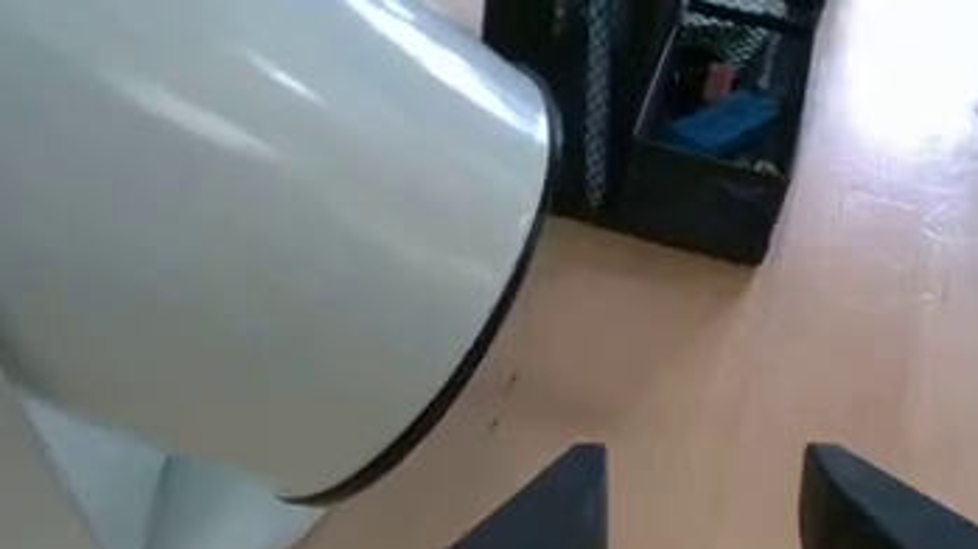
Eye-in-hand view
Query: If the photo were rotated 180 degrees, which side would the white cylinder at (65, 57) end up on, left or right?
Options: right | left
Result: right
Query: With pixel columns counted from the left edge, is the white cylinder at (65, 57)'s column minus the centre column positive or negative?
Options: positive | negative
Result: negative
